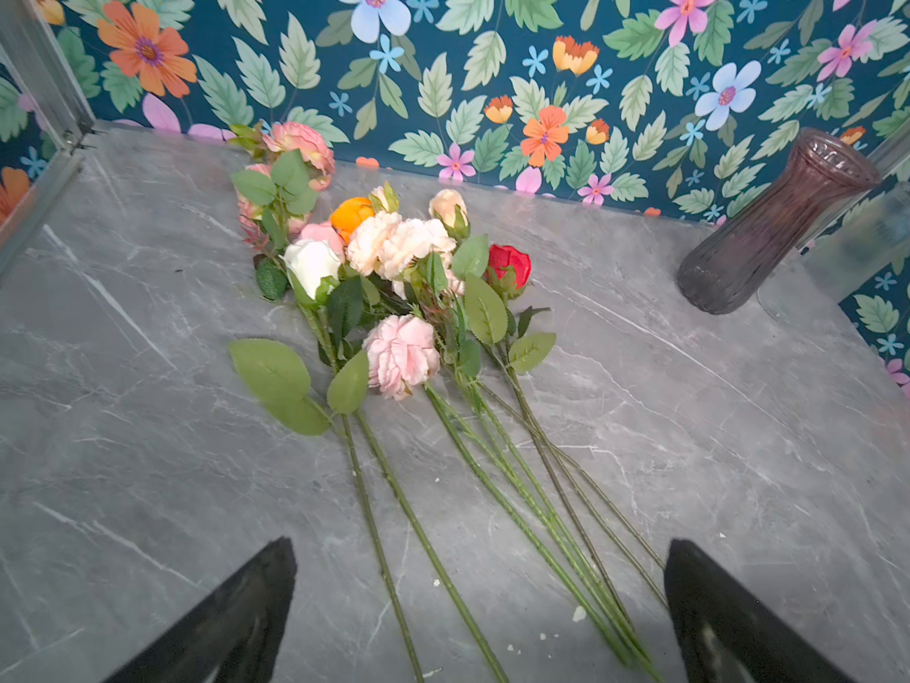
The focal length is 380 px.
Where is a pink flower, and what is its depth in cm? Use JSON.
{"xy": [404, 359], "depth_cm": 33.3}
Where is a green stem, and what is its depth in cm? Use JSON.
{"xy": [374, 444], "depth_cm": 33.3}
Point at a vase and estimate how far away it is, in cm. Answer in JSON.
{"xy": [829, 172], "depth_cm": 41.0}
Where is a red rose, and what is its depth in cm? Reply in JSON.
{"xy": [507, 257], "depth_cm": 44.4}
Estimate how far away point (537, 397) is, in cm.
41.0
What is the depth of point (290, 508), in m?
0.297
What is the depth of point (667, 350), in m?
0.501
